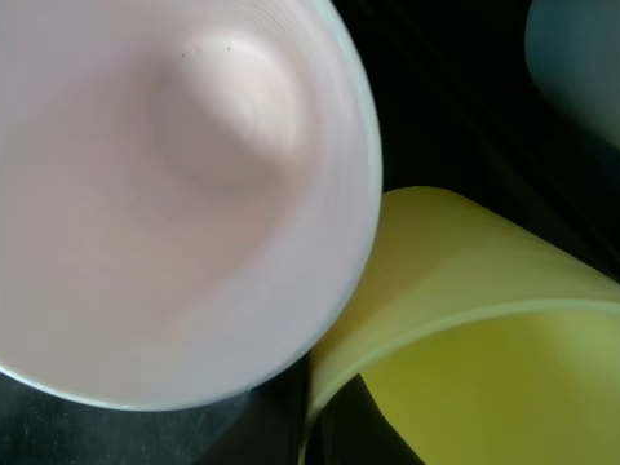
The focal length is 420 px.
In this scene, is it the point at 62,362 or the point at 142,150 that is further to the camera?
the point at 142,150

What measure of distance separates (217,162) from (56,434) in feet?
0.516

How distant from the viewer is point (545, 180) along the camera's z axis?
6.08 inches

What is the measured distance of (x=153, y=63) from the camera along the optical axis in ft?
0.406

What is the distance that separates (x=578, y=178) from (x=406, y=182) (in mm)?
62

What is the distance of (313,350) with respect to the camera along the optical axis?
85 millimetres

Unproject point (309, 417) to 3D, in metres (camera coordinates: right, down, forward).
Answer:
(0.000, 0.031, 0.070)

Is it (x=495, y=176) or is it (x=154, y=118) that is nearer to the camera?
(x=154, y=118)

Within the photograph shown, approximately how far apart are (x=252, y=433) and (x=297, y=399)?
0.037 feet

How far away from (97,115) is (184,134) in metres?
0.026

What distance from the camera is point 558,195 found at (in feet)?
0.514

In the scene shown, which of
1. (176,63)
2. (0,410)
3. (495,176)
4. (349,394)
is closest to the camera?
(349,394)

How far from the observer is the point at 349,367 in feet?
0.235

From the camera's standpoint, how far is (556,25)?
0.382ft

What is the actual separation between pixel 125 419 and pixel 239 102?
0.153 metres

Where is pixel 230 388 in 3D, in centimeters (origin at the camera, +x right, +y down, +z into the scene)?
(-1.4, 2.8, 7.4)

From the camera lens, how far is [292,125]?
132 millimetres

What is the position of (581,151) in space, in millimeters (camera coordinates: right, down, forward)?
(95, -28, 152)

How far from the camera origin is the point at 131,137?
12.5 cm

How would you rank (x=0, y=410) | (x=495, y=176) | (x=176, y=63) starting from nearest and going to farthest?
1. (x=176, y=63)
2. (x=495, y=176)
3. (x=0, y=410)

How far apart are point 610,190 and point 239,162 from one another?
13.4cm

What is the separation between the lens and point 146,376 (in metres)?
0.078

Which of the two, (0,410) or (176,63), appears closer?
(176,63)
